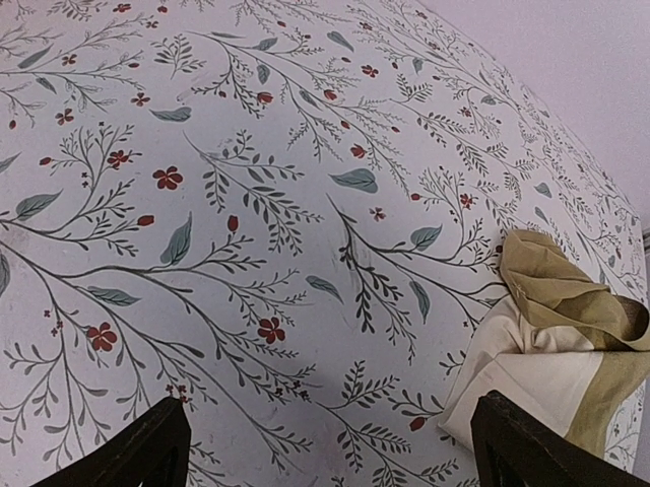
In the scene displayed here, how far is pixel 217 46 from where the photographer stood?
236mm

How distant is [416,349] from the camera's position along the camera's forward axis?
0.196 metres

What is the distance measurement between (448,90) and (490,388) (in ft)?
0.913

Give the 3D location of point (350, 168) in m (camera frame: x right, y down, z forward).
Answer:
(0.016, -0.049, 0.230)

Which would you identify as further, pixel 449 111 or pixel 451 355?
pixel 449 111

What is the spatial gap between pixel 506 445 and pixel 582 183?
0.427m

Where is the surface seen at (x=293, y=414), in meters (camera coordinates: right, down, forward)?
(-0.017, 0.088, 0.159)

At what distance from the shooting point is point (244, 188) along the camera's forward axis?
0.649 ft

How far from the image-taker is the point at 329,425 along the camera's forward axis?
16.3cm

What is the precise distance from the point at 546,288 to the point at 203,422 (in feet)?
0.782

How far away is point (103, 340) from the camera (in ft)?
0.461

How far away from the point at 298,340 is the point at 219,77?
7.41 inches

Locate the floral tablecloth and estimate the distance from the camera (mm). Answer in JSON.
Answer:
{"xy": [255, 152], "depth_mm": 210}

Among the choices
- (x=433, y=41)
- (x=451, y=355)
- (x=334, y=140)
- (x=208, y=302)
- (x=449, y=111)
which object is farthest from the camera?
(x=433, y=41)

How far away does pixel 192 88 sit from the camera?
0.213 meters

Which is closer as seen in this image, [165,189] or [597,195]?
[165,189]

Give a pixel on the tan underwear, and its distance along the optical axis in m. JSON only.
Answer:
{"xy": [569, 336], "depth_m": 0.204}

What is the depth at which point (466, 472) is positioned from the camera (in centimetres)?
17.5

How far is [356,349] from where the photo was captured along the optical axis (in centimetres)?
18.4
